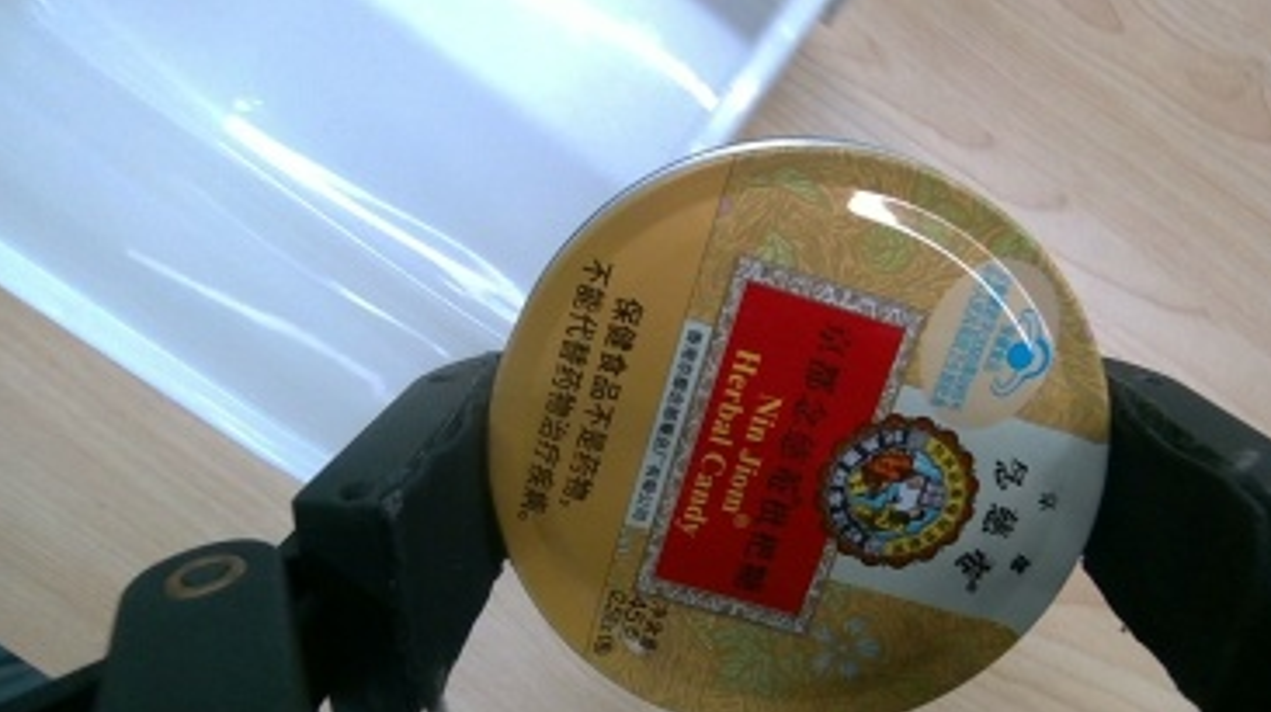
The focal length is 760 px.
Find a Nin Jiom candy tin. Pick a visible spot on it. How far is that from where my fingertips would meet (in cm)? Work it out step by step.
Where the fingertips would meet: pixel (784, 401), depth ≈ 11.2 cm
Nin Jiom candy tin: pixel (800, 408), depth ≈ 8.1 cm
Ahead = object depth - fingertip depth = 8.1 - 11.2 = -3.1 cm
Right of the fingertips ≈ -0.1 cm
Down from the fingertips ≈ -0.1 cm
Straight-line distance = √(ahead² + right² + down²) = √((-3.1)² + (-0.1)² + (-0.1)²) = 3.1 cm
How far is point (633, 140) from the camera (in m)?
0.249
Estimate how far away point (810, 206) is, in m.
0.078
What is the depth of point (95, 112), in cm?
24.4
